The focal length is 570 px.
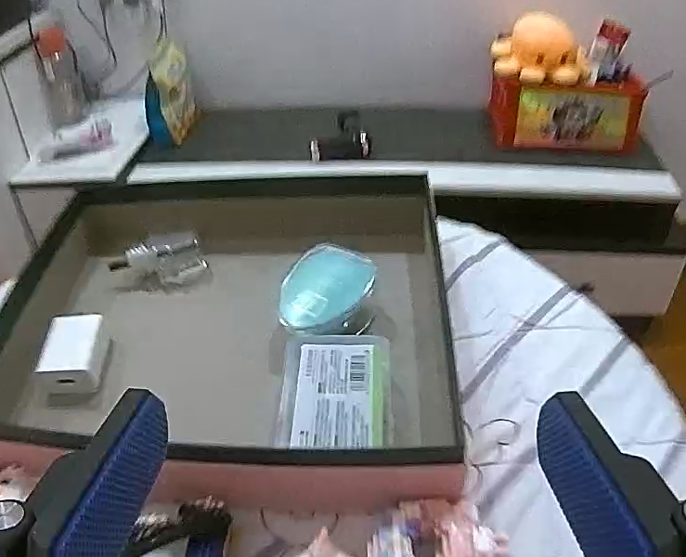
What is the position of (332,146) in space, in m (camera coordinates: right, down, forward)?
(-0.021, -0.265, 1.131)

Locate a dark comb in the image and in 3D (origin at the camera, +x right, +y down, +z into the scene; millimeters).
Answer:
[156, 533], at (-85, 117, 233)

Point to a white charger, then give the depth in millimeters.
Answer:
(71, 345), 334 millimeters

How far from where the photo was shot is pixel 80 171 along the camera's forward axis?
112.9cm

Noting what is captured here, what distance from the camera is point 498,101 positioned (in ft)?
3.85

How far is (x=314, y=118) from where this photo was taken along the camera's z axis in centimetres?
131.2

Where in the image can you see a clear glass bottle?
(165, 258)

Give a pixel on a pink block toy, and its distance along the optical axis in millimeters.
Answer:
(433, 550), 237 millimeters

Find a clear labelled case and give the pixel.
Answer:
(335, 397)

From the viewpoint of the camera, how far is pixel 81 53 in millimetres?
1300

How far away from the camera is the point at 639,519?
2.87 inches

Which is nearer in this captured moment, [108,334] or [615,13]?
[108,334]

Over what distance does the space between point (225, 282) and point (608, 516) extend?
354mm

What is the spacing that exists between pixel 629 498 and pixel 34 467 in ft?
0.97

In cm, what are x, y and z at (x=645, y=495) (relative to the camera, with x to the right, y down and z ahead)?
(4.8, 3.5, 7.8)

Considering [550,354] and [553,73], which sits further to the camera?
[553,73]

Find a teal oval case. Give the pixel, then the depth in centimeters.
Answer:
[329, 286], 35.3 centimeters

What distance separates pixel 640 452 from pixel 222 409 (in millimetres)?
241

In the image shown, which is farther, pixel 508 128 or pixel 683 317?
pixel 683 317

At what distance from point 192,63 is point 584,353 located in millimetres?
1257

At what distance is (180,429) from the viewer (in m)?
0.31

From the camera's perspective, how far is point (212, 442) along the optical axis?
12.07 inches

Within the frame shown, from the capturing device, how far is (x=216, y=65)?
132.0cm
